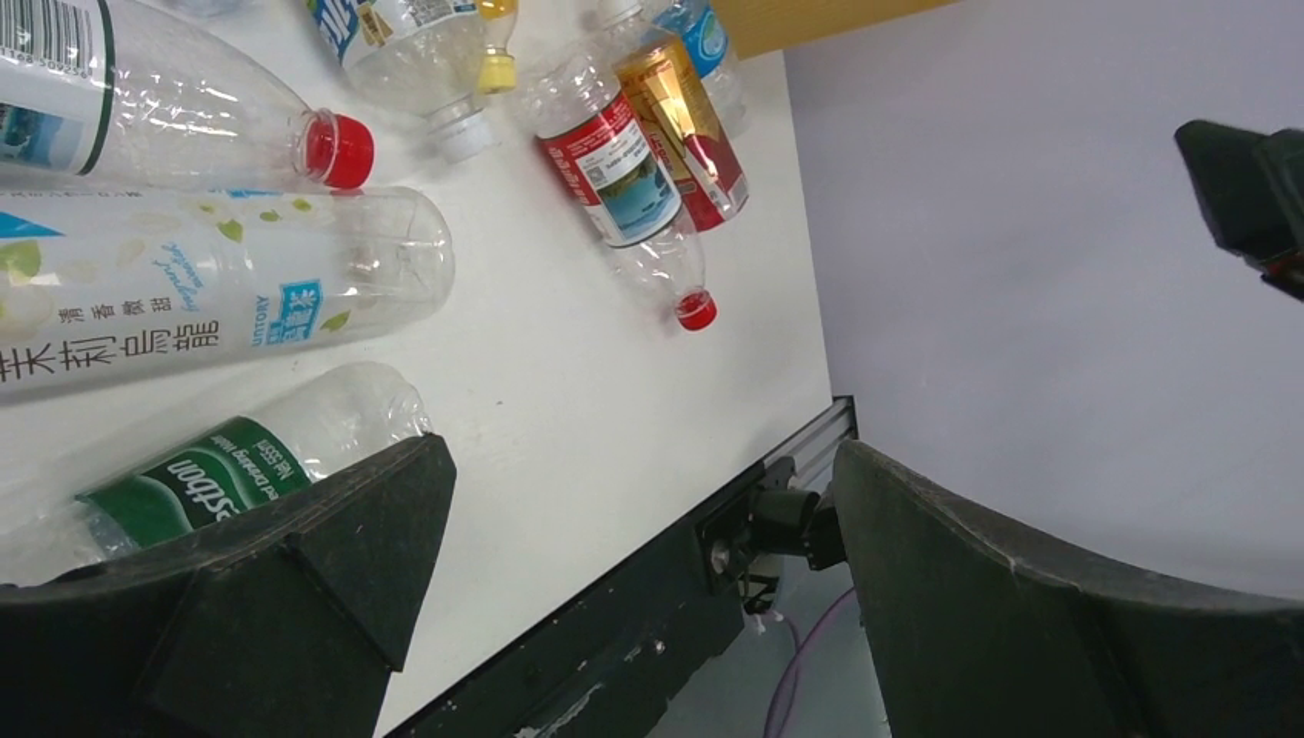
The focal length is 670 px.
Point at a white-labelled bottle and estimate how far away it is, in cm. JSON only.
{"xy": [165, 280], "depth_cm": 21.9}
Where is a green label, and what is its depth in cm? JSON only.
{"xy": [232, 469], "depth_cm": 23.9}
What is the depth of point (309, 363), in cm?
31.8
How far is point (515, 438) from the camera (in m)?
0.421
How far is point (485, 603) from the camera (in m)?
0.396
